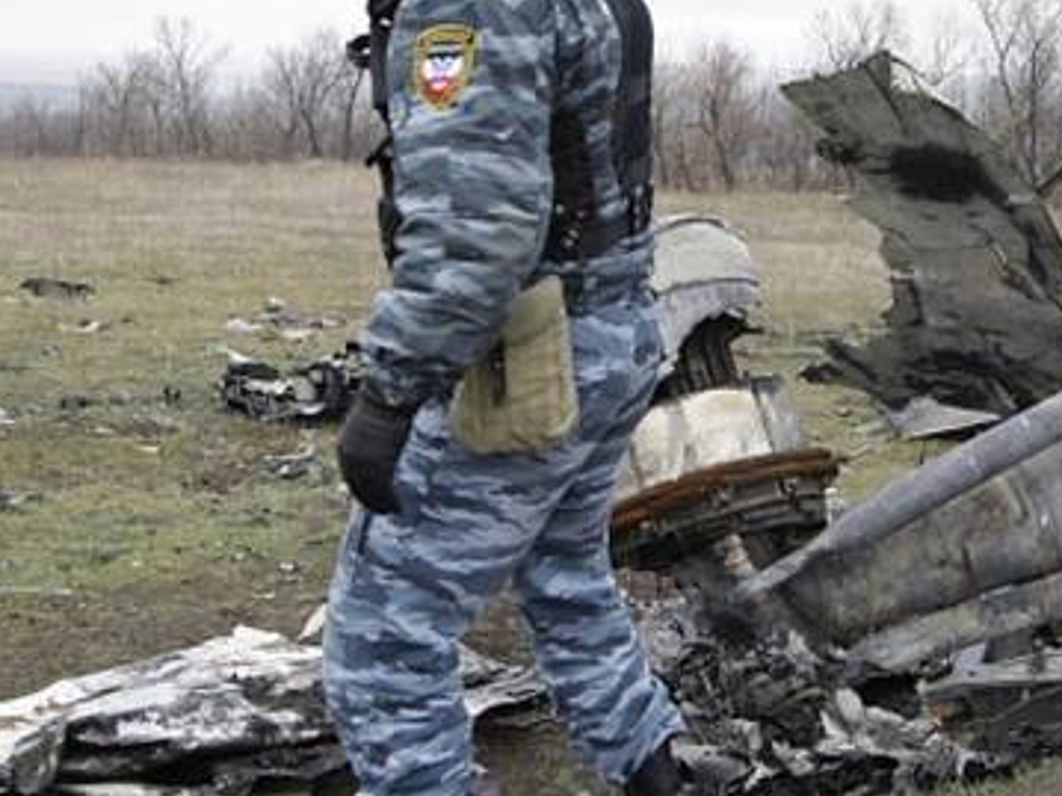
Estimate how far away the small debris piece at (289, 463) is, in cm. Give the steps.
Edge pixels: (264, 469), (321, 455)
True size ≈ 28.8 cm
Apparent size = √((321 - 264)² + (469 - 455)²) = 59 px
Focal length ≈ 1760 px
Distance = focal length × true size / apparent size = 1760 × 28.8 / 59 = 859.1 cm
